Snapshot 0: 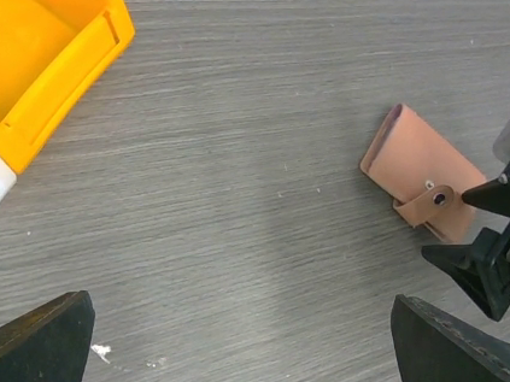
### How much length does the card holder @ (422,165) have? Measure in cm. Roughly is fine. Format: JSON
{"value_cm": 11}

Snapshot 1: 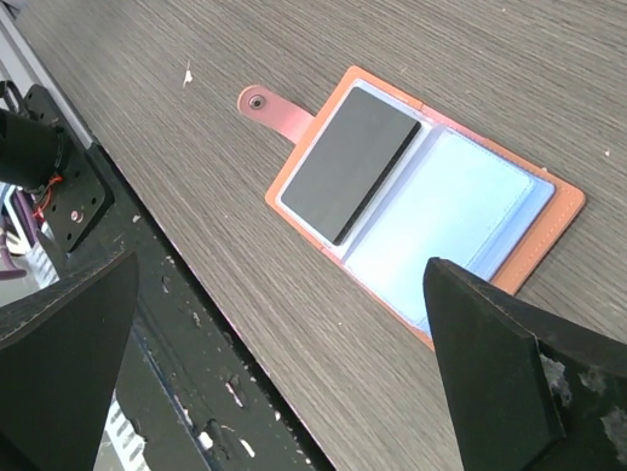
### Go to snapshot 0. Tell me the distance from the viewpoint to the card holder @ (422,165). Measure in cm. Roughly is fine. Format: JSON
{"value_cm": 42}

